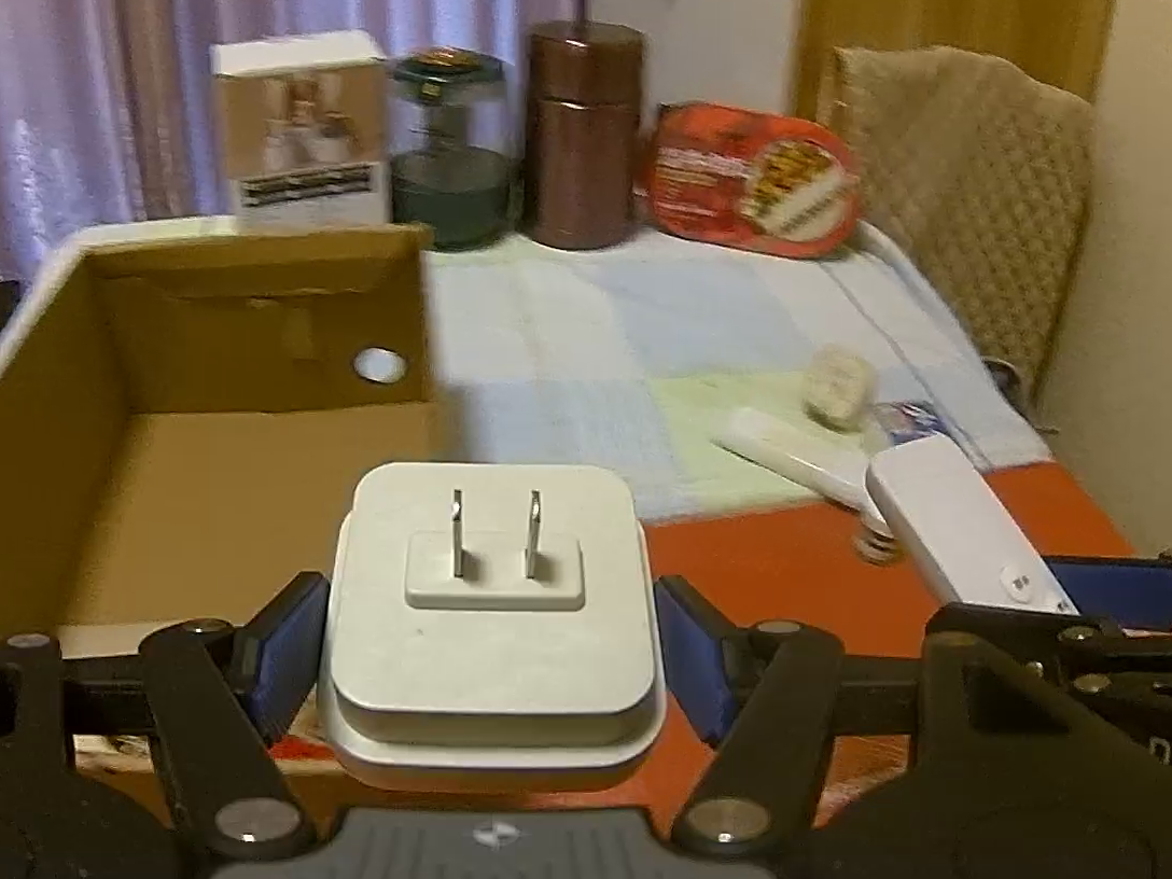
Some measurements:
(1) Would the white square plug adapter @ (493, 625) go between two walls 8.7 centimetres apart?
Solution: yes
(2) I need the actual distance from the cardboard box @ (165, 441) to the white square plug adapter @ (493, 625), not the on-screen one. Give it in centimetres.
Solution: 41.9 centimetres
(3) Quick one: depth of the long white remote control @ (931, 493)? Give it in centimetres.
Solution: 19.8 centimetres
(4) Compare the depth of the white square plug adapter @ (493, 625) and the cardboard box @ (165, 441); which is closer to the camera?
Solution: the white square plug adapter
